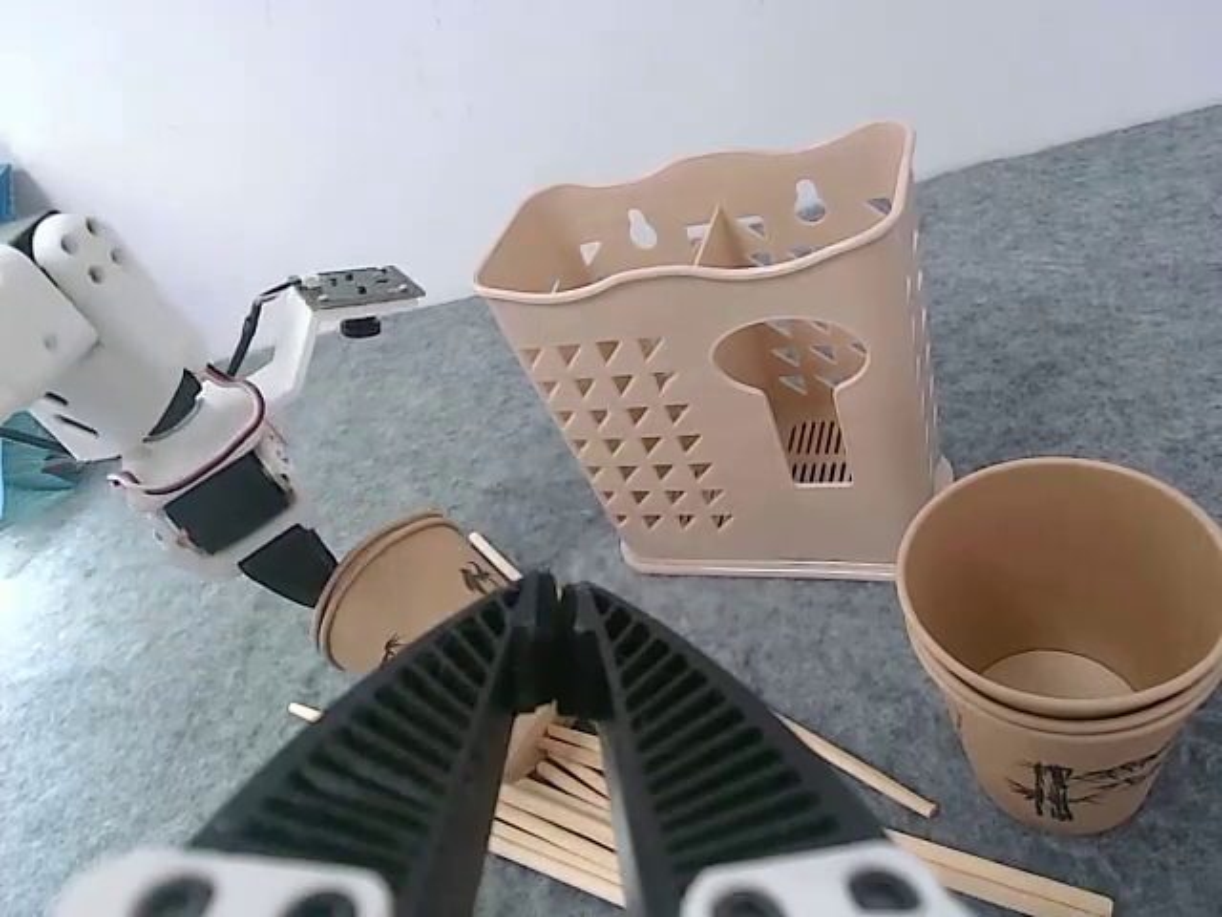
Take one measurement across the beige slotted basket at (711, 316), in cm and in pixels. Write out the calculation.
Physical size ~ 16.8 cm
Opposite edges: (688, 162), (735, 574)
Size in the image = sqrt((735 - 688)**2 + (574 - 162)**2) = 415 px
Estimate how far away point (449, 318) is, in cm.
62.9
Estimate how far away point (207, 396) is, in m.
0.288
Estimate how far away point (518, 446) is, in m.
0.493
